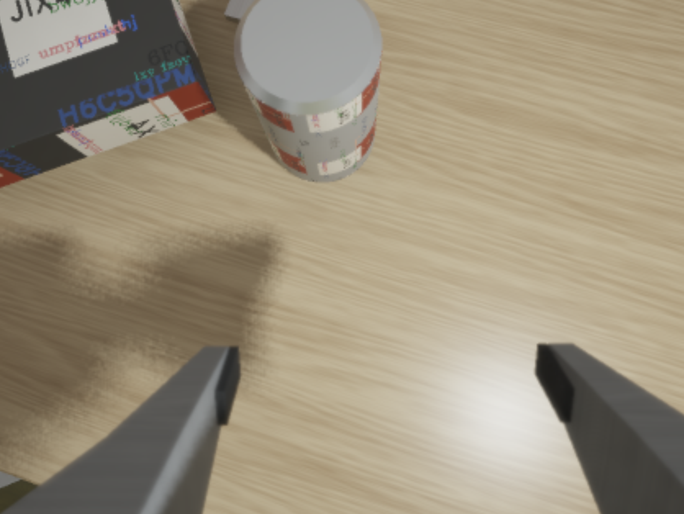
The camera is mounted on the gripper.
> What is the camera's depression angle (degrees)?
82°
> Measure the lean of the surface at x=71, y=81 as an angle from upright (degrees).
90°
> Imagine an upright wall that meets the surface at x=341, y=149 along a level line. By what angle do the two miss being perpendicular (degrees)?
90°
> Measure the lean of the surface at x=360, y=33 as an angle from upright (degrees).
90°
